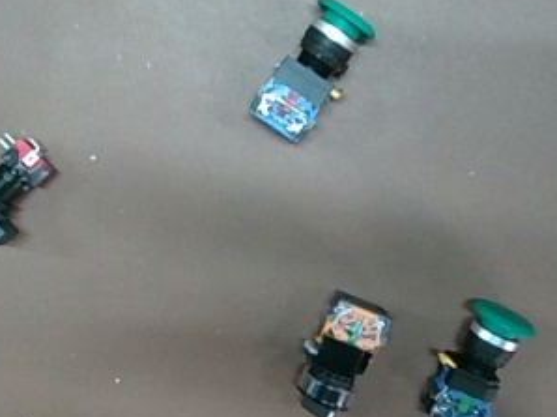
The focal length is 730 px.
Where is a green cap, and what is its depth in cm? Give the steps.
Pixel: (335, 14)
Opposite edges: (318, 1), (372, 39)
Span in pixels = sqrt((372 - 318)^2 + (39 - 1)^2) = 66 px
True span ≈ 3.6 cm
Distance from the camera = focal length * true span / span in pixels = 730 * 3.6 / 66 = 39.8 cm
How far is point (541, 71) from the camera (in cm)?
41.8
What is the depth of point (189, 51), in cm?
43.2
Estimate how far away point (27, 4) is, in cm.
43.4
